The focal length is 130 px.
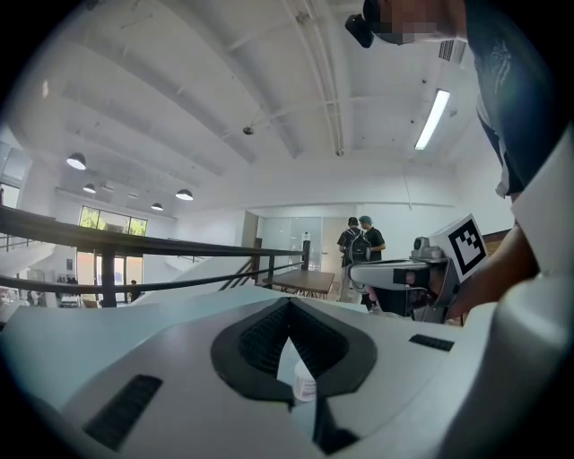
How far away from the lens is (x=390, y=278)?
13.5cm

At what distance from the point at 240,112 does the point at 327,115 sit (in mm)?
1773

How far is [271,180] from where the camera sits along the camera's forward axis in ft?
11.693

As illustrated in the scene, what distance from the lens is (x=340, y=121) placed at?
2008mm

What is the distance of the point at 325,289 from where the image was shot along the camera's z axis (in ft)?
3.387

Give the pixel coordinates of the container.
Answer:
[305, 383]

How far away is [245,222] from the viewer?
4419 millimetres

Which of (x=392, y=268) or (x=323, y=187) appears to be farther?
(x=323, y=187)

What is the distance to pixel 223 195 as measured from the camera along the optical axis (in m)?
4.226

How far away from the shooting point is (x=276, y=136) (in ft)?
9.053

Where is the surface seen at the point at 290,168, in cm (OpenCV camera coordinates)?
(7.5, -165.4, 339.3)

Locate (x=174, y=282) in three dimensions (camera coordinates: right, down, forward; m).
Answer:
(-0.611, 0.284, 0.584)

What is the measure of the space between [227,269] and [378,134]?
13.953ft

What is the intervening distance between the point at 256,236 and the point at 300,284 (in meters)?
4.200

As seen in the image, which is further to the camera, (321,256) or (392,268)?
(321,256)

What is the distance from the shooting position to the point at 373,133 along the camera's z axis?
2169 mm

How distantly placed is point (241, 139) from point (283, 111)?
1.596 m

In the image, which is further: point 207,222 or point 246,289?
point 207,222
